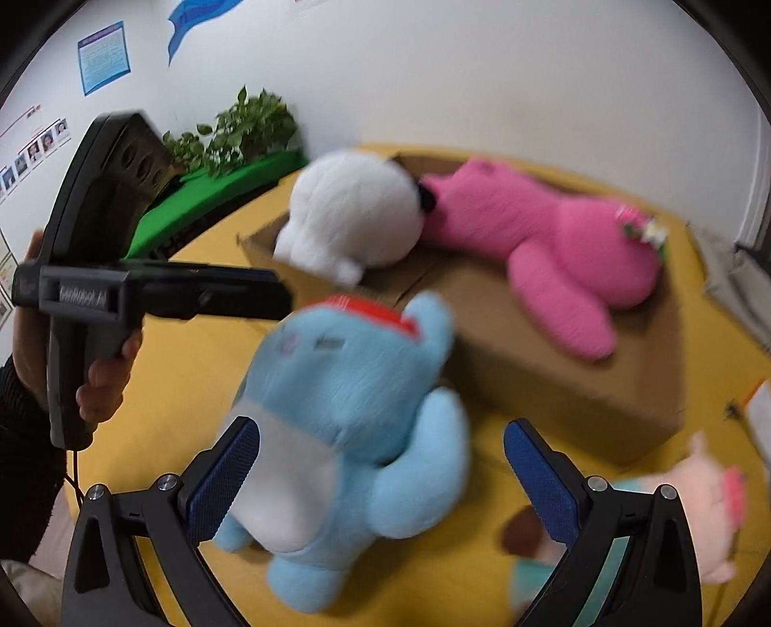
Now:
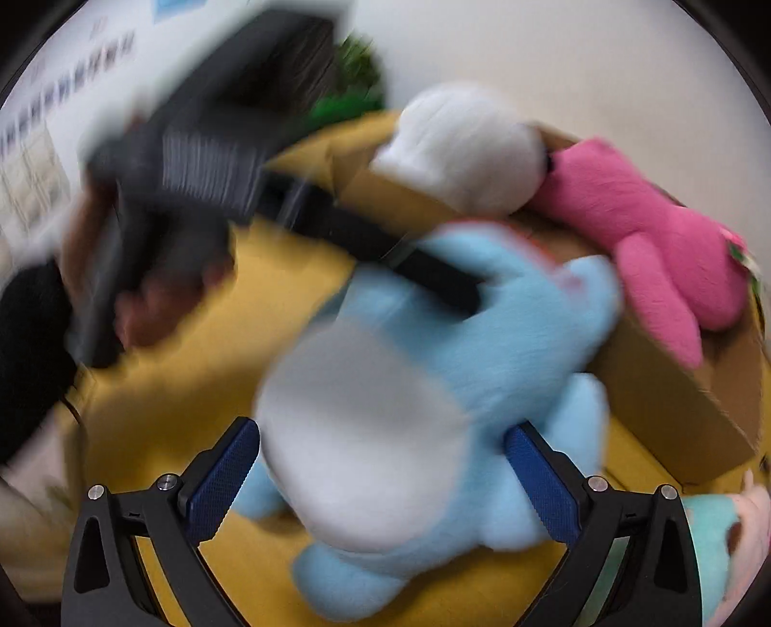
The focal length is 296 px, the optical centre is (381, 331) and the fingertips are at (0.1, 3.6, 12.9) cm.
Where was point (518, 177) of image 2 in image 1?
[396, 228]
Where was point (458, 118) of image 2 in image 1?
[331, 192]
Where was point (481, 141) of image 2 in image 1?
[352, 209]
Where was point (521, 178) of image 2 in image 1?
[400, 228]
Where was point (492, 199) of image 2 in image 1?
[377, 255]
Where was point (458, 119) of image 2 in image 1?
[330, 193]
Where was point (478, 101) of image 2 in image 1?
[349, 167]
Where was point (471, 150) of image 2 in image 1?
[344, 220]
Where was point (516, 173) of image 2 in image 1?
[394, 226]
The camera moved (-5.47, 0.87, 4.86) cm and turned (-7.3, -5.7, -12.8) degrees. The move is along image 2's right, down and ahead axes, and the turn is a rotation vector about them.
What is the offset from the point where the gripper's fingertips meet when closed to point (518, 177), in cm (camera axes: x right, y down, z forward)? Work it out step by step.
Same point in image 1: (396, 228)
Lens distortion: too large to triangulate
Depth by eye ~ 21.6 cm
Right of the camera ~ 12.2 cm
Down from the camera ~ -13.7 cm
From the fingertips = (right, down, depth) - fingertips = (12.2, -13.7, 21.6) - (0.1, 3.6, 12.9) = (12.1, -17.3, 8.7) cm
Would the fingertips close on that exact spot? no
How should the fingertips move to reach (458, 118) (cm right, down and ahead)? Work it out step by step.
Same point in image 1: (331, 192)
Lens distortion: too large to triangulate
Depth by eye ~ 19.7 cm
Right of the camera ~ 6.6 cm
Down from the camera ~ -18.1 cm
From the fingertips = (right, down, depth) - fingertips = (6.6, -18.1, 19.7) - (0.1, 3.6, 12.9) = (6.5, -21.7, 6.8) cm
Would the fingertips close on that exact spot? no
